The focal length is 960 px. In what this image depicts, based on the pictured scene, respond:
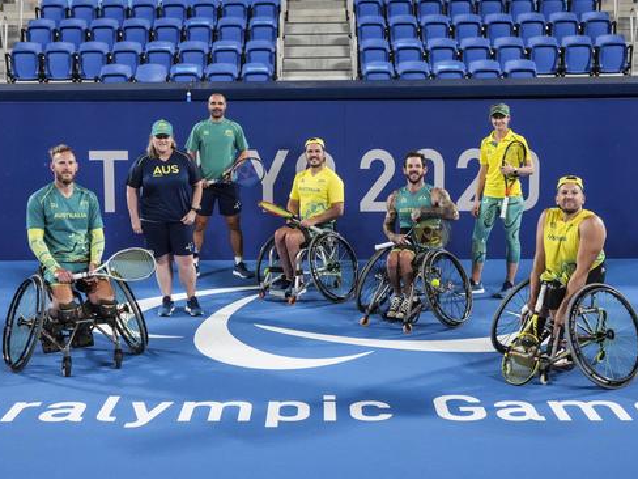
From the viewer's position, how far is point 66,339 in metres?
7.53

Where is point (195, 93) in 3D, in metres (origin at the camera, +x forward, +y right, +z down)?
(11.20, -1.44, -1.70)

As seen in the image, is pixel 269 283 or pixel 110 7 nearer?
pixel 269 283

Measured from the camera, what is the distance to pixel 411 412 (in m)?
5.78

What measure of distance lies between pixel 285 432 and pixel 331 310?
346 centimetres

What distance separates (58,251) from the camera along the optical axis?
6.93 metres

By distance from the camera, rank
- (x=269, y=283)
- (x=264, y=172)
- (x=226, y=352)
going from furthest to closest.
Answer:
1. (x=264, y=172)
2. (x=269, y=283)
3. (x=226, y=352)

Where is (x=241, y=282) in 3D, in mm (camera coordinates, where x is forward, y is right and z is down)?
(10261, -834, 455)

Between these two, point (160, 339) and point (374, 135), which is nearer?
point (160, 339)

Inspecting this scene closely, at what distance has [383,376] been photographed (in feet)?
21.7

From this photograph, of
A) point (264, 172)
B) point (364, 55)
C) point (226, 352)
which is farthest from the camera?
point (364, 55)

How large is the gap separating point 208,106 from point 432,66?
481cm

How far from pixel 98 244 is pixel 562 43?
964 cm

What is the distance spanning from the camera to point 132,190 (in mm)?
8413

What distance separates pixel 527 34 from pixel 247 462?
1183 centimetres

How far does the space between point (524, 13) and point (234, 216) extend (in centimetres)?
753

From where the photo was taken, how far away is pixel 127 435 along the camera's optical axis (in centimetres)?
534

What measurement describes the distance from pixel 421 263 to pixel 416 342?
697mm

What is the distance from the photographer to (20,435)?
5335 mm

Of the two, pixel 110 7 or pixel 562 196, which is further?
pixel 110 7

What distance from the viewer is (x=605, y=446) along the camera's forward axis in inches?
202

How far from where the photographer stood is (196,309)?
8567 millimetres

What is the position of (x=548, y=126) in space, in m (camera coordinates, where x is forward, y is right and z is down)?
(11.28, 2.71, -1.33)
